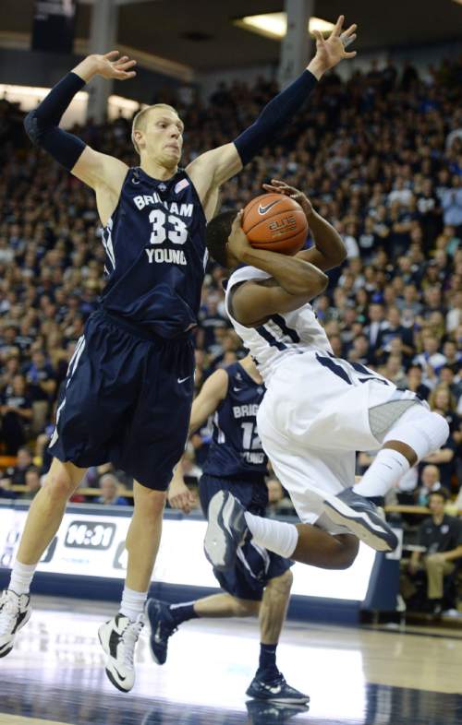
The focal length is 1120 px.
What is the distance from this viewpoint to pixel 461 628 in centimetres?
1211

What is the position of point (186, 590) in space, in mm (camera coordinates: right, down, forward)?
(-473, 2415, 11781)

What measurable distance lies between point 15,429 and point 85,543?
532cm

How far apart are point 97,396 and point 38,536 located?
2.43 ft

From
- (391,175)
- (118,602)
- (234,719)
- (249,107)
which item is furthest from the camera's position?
(249,107)

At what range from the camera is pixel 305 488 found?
17.2 ft

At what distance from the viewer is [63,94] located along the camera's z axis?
5.21m

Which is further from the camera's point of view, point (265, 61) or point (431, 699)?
point (265, 61)

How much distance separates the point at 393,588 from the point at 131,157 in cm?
1528

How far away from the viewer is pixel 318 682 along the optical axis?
21.6 feet

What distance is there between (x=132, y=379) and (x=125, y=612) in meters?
1.12

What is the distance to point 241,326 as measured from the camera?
5.37 m

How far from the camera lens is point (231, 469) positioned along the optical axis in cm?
699

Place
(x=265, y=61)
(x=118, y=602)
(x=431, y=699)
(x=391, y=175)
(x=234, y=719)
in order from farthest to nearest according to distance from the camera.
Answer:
1. (x=265, y=61)
2. (x=391, y=175)
3. (x=118, y=602)
4. (x=431, y=699)
5. (x=234, y=719)

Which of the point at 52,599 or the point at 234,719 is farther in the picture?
the point at 52,599

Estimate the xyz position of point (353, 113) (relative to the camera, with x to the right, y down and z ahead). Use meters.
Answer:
(2.32, -4.71, 21.12)

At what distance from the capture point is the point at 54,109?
522cm

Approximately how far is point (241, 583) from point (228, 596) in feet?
0.94

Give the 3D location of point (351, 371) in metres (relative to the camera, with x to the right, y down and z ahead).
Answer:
(0.55, 0.04, 5.12)

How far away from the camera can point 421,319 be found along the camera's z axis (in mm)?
14938

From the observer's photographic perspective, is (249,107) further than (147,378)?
Yes

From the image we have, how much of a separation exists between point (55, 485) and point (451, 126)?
1492cm

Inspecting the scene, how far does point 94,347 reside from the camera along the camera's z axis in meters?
5.20
